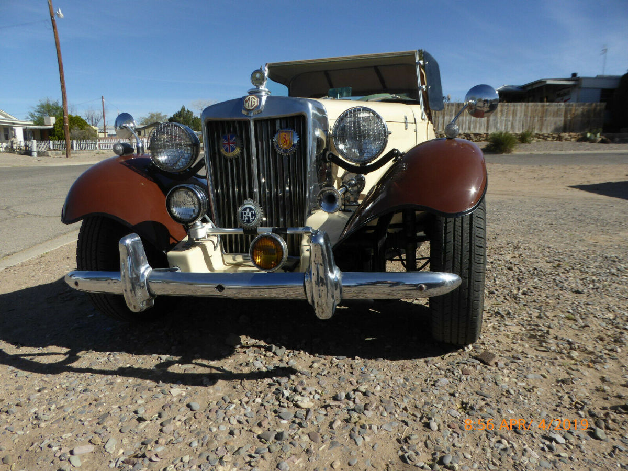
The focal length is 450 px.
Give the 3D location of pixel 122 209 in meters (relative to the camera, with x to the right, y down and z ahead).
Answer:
(-1.13, -0.15, 2.65)

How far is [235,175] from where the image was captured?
264 centimetres

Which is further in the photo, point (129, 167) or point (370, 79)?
point (370, 79)

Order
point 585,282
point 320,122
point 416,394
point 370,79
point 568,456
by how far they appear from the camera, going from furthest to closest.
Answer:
point 370,79, point 585,282, point 320,122, point 416,394, point 568,456

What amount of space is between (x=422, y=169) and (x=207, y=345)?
5.24 ft

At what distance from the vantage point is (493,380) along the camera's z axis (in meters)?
2.16

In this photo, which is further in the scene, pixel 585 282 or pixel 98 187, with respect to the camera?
pixel 585 282

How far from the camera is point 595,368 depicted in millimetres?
2238

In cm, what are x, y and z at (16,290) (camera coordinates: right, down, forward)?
(-252, 46, 380)

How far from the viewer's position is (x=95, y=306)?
2816mm

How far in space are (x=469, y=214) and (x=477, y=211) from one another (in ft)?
0.49

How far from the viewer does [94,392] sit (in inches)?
87.3

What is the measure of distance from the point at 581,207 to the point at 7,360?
813 centimetres

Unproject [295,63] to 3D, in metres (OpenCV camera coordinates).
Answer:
(-0.17, -1.60, 4.17)

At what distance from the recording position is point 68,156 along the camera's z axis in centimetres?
2570

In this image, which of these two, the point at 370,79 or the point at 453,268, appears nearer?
the point at 453,268

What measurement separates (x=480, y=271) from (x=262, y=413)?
1253 millimetres

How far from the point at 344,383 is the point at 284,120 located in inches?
56.6

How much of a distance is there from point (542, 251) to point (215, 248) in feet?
11.1

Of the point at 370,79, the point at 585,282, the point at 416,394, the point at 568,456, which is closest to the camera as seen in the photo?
the point at 568,456

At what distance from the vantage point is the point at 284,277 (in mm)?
1979

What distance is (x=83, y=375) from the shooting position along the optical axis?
2387mm

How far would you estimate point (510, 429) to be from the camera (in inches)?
70.8
